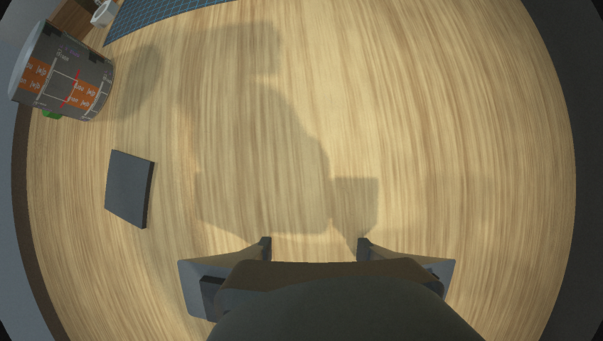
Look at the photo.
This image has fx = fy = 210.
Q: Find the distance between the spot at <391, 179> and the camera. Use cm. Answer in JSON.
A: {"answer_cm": 13.6}
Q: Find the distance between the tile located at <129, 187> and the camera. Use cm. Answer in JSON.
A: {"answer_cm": 13.1}
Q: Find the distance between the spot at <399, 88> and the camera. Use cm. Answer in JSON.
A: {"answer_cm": 13.9}
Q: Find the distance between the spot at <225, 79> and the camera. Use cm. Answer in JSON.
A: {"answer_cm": 14.0}
